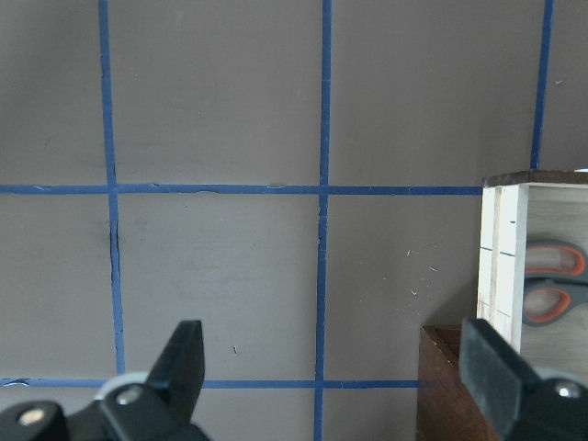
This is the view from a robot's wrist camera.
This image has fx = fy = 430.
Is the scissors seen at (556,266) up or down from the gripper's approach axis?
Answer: down
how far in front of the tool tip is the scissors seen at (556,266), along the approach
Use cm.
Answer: 22.1 cm
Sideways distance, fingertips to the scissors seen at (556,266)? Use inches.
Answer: 8.3 in to the right
